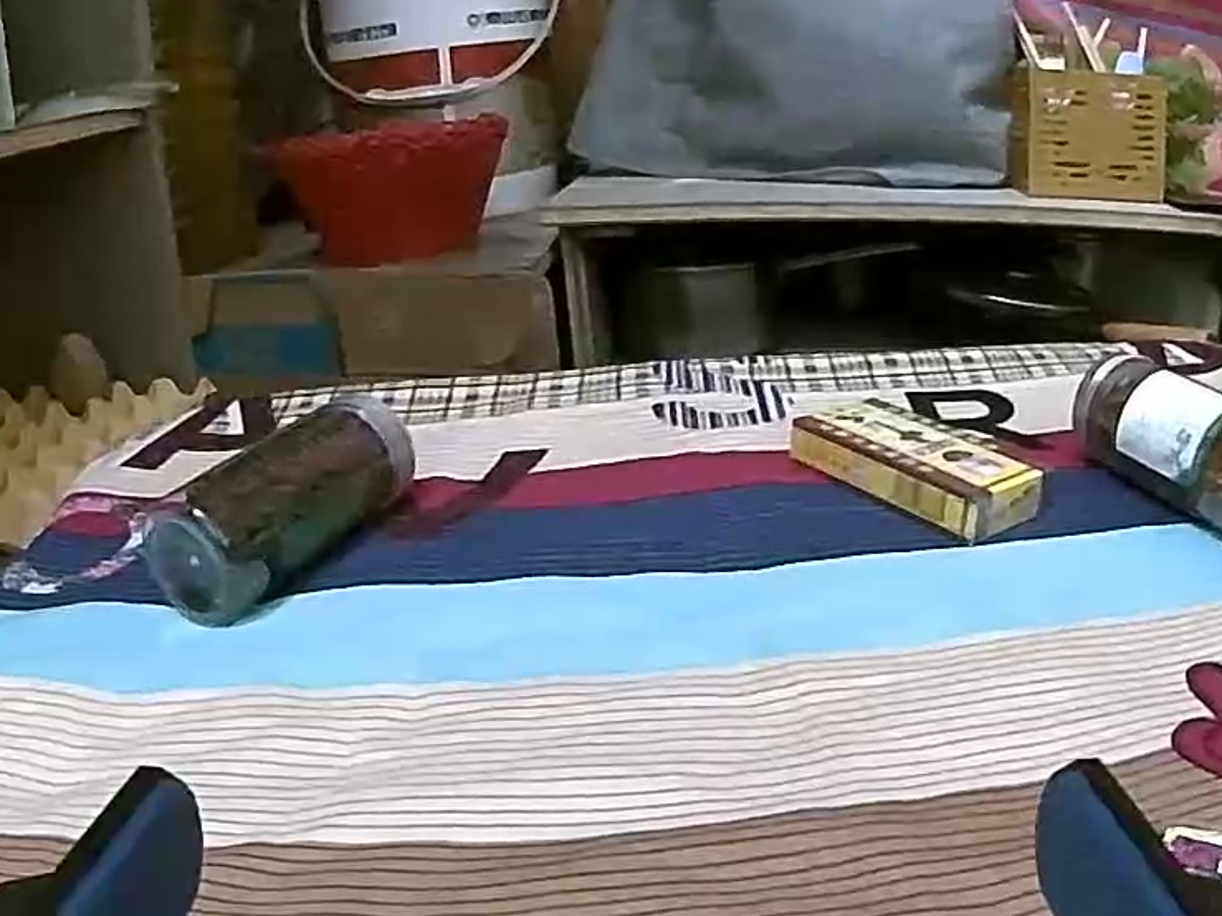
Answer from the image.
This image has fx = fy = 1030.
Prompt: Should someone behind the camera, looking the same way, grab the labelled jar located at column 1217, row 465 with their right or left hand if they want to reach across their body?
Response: left

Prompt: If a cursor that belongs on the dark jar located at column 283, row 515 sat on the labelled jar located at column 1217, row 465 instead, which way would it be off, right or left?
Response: right

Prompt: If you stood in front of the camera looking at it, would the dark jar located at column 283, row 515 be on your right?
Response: yes

